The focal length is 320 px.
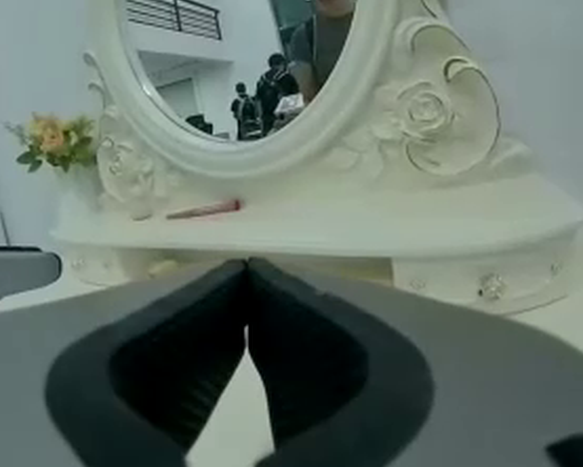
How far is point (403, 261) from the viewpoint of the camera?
305 millimetres

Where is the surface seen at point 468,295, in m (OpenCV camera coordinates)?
(0.157, 0.063, 0.289)

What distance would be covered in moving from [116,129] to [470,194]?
55.6cm

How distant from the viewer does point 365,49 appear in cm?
31.7

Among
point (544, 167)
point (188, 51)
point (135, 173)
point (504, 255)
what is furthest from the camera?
point (135, 173)

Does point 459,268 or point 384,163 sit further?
point 384,163

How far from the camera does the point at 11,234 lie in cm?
90.7

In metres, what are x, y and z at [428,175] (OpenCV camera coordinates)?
(0.163, -0.060, 0.367)

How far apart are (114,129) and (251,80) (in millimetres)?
280

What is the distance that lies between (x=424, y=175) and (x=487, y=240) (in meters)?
0.137

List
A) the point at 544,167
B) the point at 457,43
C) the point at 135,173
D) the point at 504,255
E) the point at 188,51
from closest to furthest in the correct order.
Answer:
the point at 504,255 → the point at 457,43 → the point at 544,167 → the point at 188,51 → the point at 135,173

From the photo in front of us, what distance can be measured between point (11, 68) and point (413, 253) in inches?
40.94

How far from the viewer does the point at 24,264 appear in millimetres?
190

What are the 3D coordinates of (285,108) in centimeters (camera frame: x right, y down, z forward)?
(-0.6, -16.8, 41.2)

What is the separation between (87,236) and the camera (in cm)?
46.1

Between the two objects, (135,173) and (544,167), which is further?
(135,173)

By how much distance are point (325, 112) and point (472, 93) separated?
6.78 inches

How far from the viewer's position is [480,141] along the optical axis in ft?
1.084

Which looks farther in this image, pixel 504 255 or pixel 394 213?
pixel 394 213

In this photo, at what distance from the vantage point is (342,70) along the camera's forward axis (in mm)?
337

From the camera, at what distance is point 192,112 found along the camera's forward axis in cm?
47.5

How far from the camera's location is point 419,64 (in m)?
0.315

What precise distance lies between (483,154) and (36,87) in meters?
0.913
